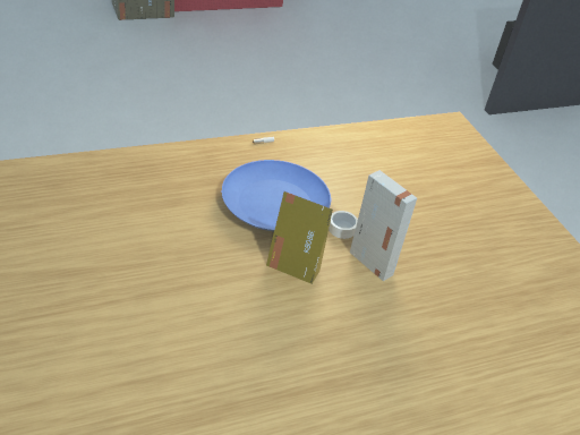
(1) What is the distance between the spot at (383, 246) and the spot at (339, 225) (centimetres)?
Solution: 14.0 centimetres
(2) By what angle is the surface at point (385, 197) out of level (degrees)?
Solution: 89°
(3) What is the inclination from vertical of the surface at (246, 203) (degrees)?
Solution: 90°
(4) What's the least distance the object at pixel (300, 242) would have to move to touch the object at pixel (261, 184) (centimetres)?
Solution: 2.9 centimetres
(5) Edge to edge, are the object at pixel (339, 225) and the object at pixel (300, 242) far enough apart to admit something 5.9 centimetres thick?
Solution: Yes
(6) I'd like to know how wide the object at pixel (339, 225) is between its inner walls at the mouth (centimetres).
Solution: 4.3 centimetres
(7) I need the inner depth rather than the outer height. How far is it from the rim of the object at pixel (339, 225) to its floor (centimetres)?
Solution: 1.8 centimetres
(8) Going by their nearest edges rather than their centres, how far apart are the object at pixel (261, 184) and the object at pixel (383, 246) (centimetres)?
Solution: 7.3 centimetres
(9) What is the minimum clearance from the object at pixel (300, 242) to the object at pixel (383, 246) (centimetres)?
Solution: 7.4 centimetres
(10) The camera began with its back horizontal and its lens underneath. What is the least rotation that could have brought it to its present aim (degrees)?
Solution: 49°
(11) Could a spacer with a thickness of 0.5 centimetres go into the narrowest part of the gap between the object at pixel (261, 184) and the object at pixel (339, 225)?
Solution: Yes
